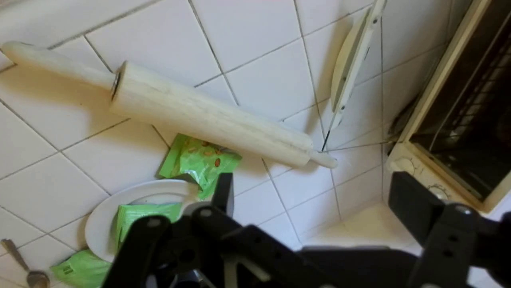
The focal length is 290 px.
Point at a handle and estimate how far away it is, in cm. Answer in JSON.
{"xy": [27, 55], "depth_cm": 27.7}
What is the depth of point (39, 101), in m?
0.322
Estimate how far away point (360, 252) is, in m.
0.095
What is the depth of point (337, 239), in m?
0.712
